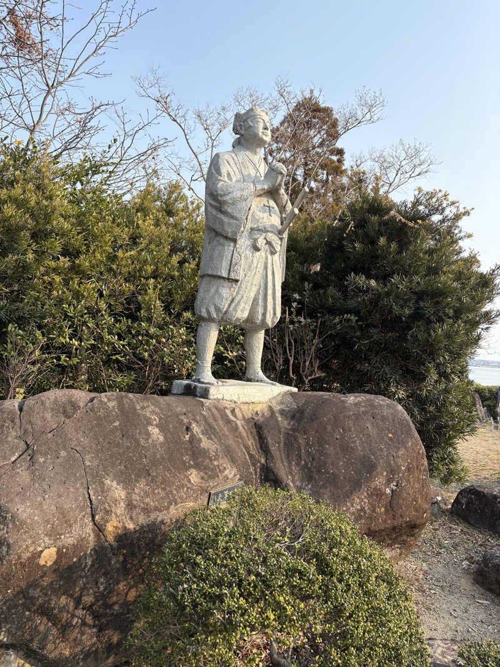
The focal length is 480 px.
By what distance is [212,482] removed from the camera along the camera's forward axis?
3295 millimetres

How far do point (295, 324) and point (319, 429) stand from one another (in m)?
3.11

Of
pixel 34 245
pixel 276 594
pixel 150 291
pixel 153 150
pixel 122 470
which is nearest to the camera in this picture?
pixel 276 594

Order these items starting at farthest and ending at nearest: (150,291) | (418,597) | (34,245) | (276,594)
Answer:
1. (150,291)
2. (34,245)
3. (418,597)
4. (276,594)

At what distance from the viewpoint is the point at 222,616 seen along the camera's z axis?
2037 millimetres

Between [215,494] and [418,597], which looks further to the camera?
[418,597]

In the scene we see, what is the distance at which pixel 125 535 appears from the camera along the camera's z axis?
2721 millimetres

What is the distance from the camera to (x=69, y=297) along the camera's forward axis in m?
5.32

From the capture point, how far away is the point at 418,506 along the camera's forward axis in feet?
13.4

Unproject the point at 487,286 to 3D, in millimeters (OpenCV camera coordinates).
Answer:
(3545, -700, 7102)

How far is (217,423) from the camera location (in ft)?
12.0

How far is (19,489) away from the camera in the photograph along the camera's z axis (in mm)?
2531

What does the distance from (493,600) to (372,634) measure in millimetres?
2480

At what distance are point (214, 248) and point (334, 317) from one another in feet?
10.3

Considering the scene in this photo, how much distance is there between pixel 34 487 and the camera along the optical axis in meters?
2.57

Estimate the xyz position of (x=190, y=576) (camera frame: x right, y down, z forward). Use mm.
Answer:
(-262, 1078, 2107)

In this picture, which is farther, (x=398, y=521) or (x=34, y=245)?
(x=34, y=245)

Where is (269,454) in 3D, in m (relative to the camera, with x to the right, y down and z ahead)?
(0.15, 0.95, 3.75)

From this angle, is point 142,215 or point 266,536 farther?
point 142,215

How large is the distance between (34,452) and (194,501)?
1039 mm

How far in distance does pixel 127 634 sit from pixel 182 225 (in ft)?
20.1

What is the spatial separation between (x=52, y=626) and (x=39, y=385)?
3.38m

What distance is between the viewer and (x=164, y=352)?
5.84m
